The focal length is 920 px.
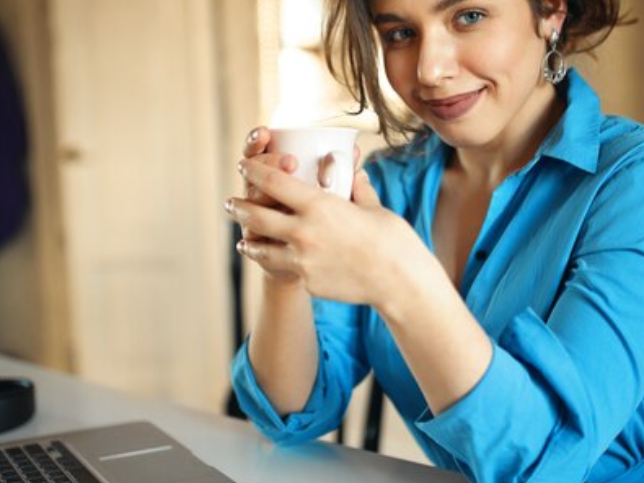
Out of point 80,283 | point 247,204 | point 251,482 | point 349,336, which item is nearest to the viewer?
point 247,204

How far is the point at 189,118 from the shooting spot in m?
3.43

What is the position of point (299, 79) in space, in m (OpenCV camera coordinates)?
(-0.08, -0.58, 3.27)

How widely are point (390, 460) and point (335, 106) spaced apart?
231cm

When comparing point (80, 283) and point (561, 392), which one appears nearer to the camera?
point (561, 392)

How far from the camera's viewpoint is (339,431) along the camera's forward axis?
1407mm

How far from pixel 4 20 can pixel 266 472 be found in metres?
3.24

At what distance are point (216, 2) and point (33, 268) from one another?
1325mm

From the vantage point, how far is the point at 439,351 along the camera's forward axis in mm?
745

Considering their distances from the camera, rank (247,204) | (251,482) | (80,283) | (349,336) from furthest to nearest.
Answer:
(80,283), (349,336), (251,482), (247,204)

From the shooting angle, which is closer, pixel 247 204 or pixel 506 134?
pixel 247 204

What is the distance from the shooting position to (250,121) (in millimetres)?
3415

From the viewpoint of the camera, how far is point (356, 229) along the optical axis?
0.69 metres

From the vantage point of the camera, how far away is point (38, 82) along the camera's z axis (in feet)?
12.0

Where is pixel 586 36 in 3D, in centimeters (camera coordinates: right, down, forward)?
(34, -27, 120)

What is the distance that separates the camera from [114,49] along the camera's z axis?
3434 mm

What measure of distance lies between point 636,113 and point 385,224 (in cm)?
229

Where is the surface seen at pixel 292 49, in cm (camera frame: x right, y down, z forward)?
(-11, -69, 330)

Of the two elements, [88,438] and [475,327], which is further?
[88,438]

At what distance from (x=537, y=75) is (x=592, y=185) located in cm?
18

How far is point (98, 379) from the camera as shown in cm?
350

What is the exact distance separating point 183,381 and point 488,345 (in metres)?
2.87

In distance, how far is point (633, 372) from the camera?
845mm
